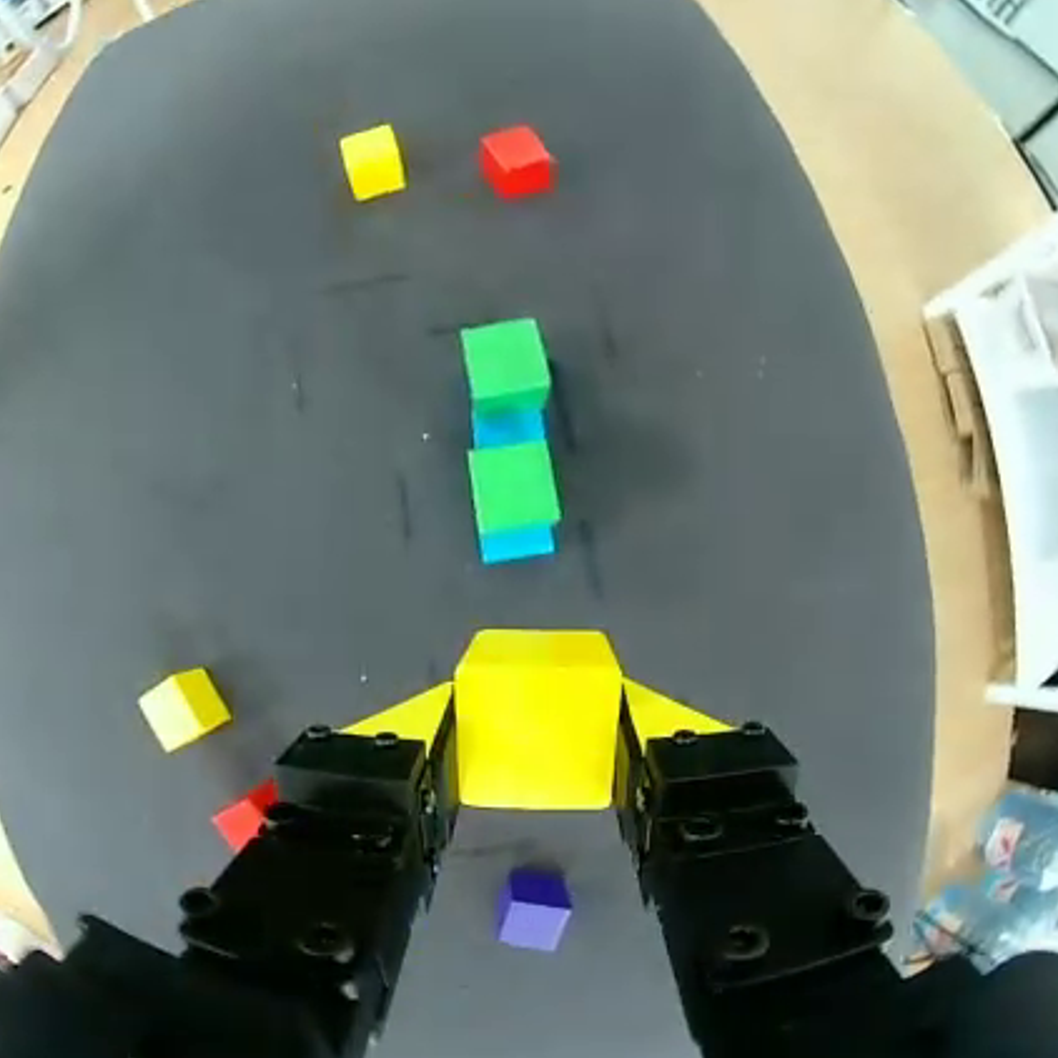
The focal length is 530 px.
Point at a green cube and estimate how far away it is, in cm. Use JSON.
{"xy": [515, 477], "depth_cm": 19.3}
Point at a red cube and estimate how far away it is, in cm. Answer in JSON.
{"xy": [520, 169], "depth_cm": 25.1}
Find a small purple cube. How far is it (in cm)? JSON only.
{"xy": [535, 903], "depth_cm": 19.5}
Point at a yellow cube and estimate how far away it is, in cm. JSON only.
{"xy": [374, 169], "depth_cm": 24.5}
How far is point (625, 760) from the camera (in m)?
0.085
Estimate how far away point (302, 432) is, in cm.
24.3
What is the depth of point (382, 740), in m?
0.071
